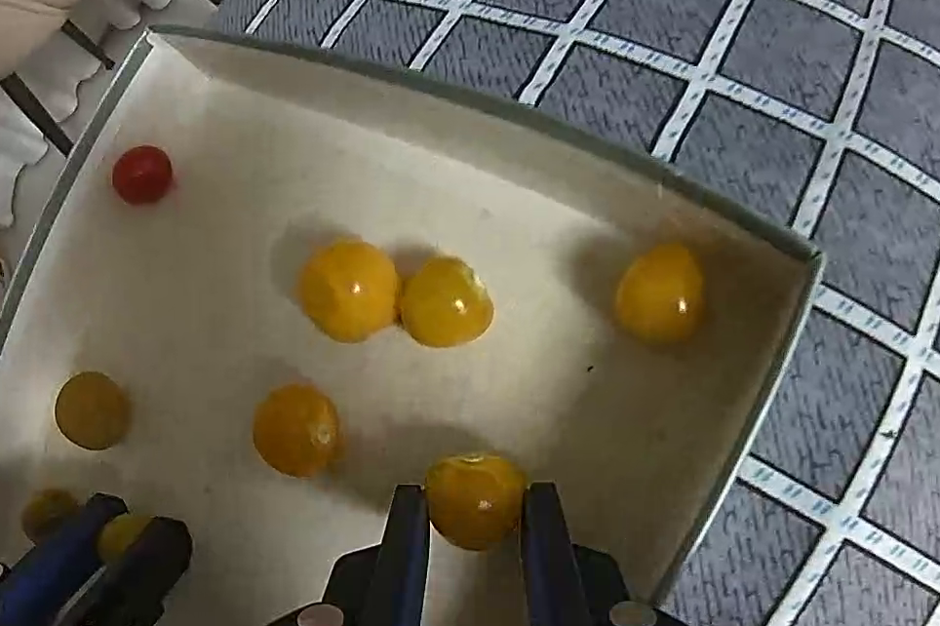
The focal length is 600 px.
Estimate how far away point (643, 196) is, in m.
0.116
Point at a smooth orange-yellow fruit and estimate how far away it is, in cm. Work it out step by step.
Location: (347, 289)
Endpoints: (327, 246), (372, 335)
Size in pixels = sqrt((372 - 327)^2 + (335 - 246)^2) = 100 px
Actual size: about 2.3 cm
Depth = focal length * actual size / size in pixels = 600 * 2.3 / 100 = 13.8 cm
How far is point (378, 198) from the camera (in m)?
0.156
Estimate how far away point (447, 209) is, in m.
0.149
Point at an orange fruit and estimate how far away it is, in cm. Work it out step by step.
Location: (293, 420)
Endpoints: (296, 384), (296, 477)
Size in pixels = 477 - 384 = 93 px
Actual size: about 2.2 cm
Depth = focal length * actual size / size in pixels = 600 * 2.2 / 93 = 14.2 cm
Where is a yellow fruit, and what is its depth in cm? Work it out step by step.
Location: (445, 306)
Endpoints: (414, 275), (477, 338)
Size in pixels = sqrt((477 - 414)^2 + (338 - 275)^2) = 89 px
Actual size: about 2.0 cm
Depth = focal length * actual size / size in pixels = 600 * 2.0 / 89 = 13.5 cm
